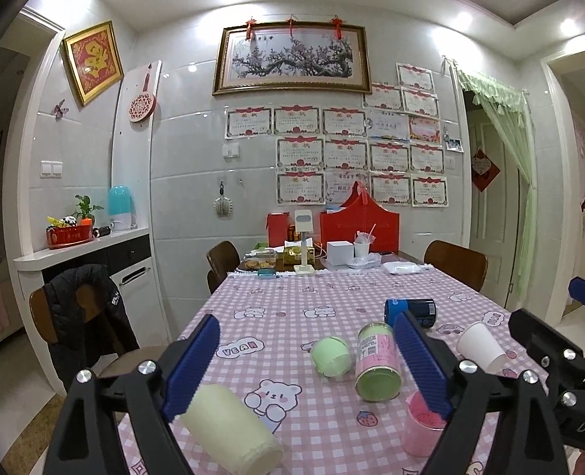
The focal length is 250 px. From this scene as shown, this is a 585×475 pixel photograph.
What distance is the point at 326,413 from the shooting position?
0.273 metres

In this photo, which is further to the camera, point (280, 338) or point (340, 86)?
point (340, 86)

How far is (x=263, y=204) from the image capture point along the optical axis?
142.4cm

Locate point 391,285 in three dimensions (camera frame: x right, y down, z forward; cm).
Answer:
(32.4, 15.6, 76.1)

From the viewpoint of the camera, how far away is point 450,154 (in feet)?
4.459

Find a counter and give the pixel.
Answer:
(83, 248)

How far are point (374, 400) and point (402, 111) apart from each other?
1584 mm

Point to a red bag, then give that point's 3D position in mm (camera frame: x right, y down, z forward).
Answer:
(341, 225), at (244, -63, 1229)

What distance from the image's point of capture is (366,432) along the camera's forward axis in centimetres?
22.9

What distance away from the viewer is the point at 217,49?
126.5 centimetres

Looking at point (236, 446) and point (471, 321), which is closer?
point (236, 446)

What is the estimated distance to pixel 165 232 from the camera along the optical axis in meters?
1.449

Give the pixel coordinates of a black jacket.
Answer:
[68,309]

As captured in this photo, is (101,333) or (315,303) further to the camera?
(101,333)

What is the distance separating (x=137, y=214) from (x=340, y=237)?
4.212 ft

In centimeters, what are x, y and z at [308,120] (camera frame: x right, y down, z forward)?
(8.7, -69.0, 134.8)

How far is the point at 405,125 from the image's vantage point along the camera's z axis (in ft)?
4.399

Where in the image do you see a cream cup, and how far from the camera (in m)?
(234,432), 0.181 m

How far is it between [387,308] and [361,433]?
298mm

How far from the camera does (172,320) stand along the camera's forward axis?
1.539 metres

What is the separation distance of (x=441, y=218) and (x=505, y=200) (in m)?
1.051
